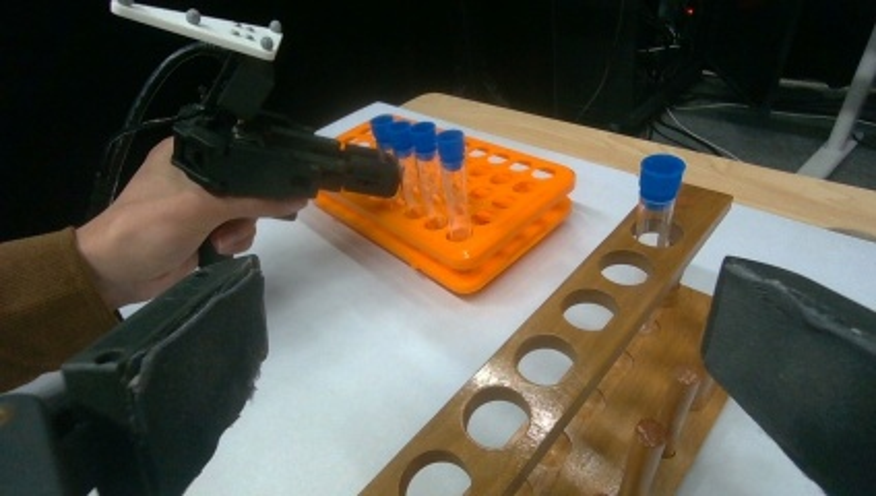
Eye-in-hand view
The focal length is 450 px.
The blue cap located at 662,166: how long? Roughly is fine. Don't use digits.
two centimetres
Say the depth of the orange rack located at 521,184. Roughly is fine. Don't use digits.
thirty-three centimetres
